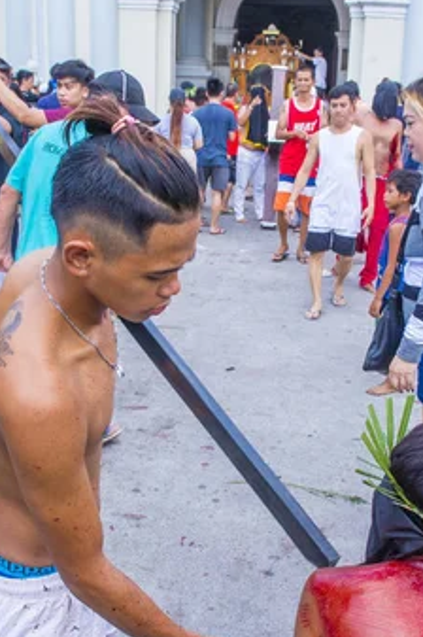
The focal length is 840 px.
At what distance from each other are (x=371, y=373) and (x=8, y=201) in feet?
8.29

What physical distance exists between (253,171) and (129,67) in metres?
5.03

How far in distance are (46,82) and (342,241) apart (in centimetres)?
991

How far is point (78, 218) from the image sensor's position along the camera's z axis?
4.62 ft

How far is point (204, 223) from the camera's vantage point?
1078 centimetres

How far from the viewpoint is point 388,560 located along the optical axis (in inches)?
62.8

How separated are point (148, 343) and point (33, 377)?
583 millimetres

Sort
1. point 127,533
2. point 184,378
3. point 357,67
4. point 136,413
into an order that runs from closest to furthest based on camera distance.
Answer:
point 184,378 < point 127,533 < point 136,413 < point 357,67

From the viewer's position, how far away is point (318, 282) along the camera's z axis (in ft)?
21.5

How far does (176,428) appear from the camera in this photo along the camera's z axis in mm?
4445

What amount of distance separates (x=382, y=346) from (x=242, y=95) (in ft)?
45.9

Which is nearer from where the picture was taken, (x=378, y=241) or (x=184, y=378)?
(x=184, y=378)

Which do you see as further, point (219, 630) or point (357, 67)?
point (357, 67)

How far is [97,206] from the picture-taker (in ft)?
4.55

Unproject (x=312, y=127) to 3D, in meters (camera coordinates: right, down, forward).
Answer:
(1.00, -1.88, 8.33)

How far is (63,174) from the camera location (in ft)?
4.81

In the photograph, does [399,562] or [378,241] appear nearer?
[399,562]

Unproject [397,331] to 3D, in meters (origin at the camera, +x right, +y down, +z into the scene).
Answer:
(0.87, 0.06, 3.93)

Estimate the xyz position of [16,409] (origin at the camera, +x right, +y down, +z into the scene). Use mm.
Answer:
(-314, 146, 1355)

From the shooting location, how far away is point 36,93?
10.6 meters

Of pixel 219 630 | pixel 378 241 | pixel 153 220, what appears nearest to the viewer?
pixel 153 220

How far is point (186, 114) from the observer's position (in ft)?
30.4

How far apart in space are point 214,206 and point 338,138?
10.5ft
